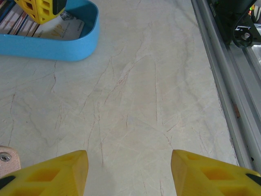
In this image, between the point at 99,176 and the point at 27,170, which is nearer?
the point at 27,170

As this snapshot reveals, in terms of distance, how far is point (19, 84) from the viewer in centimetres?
21.4

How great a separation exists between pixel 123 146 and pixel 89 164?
42mm

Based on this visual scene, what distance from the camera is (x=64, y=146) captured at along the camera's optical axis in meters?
0.179

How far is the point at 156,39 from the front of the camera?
283mm

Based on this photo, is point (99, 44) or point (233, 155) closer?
point (233, 155)

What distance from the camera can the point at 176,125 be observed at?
20.4cm

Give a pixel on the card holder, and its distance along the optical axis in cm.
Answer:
(7, 157), 14.6 cm

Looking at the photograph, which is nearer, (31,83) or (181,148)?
(181,148)

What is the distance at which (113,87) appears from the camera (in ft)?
0.736

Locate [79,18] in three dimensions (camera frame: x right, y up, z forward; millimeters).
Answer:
(-82, 137, 271)

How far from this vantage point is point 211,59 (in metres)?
0.269

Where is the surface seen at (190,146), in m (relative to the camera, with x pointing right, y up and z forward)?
(0.074, -0.058, 0.191)

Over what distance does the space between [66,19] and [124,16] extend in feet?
0.362

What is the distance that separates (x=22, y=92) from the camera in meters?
0.208

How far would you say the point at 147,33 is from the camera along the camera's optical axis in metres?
0.288

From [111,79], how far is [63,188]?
0.180 m

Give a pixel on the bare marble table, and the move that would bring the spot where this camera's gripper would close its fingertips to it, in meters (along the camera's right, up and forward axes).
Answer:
(139, 98), offset (0.014, 0.036, 0.126)

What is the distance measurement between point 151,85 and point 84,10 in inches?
6.65
